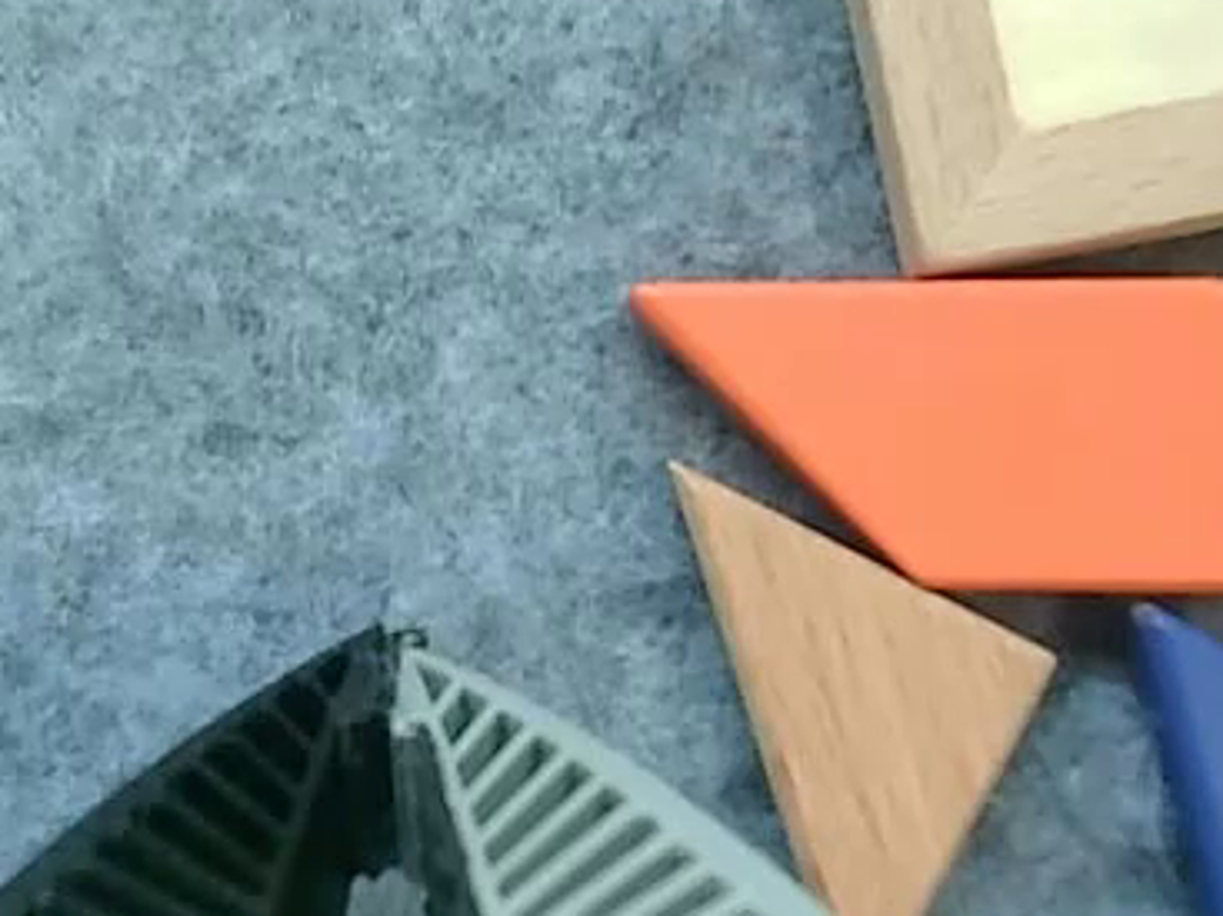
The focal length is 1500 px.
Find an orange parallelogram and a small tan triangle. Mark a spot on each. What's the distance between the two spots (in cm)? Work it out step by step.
Orange parallelogram: pixel (1141, 438), depth ≈ 11.9 cm
Small tan triangle: pixel (888, 697), depth ≈ 12.0 cm
Gap in the image plane ≈ 2.8 cm
Depth gap = 12.0 − 11.9 = 0.1 cm
Total distance = √(gap in the image plane² + depth gap²) = √(2.8² + 0.1²) = 2.8 cm
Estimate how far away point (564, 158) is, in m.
0.136
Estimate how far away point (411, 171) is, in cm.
13.7
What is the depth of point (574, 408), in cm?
13.4
